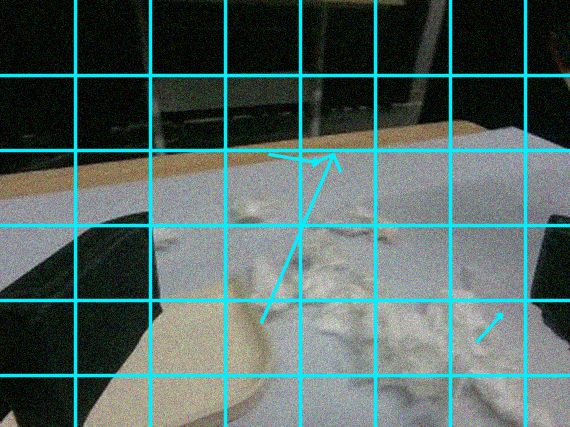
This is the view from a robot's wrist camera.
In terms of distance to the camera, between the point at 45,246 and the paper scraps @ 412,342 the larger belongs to the point at 45,246.
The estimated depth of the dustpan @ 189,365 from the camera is 0.22 m.
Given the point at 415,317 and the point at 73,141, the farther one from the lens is the point at 73,141.
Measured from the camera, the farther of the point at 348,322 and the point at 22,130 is the point at 22,130.
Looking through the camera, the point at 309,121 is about 1.94 m away.
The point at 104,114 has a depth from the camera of 1.61 m.
